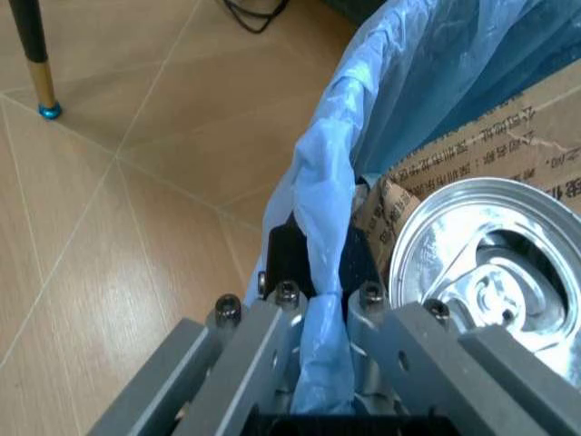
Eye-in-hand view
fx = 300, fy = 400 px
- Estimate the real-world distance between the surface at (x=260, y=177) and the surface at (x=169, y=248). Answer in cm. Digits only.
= 21.1
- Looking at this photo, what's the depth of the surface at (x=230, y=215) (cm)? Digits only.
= 57.7
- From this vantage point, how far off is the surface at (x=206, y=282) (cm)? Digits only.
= 52.8
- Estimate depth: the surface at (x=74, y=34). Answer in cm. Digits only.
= 58.1
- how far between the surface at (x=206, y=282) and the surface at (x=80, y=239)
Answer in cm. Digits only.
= 21.3
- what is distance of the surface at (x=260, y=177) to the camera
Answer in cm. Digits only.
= 62.1
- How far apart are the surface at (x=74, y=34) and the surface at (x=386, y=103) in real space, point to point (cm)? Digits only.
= 67.2
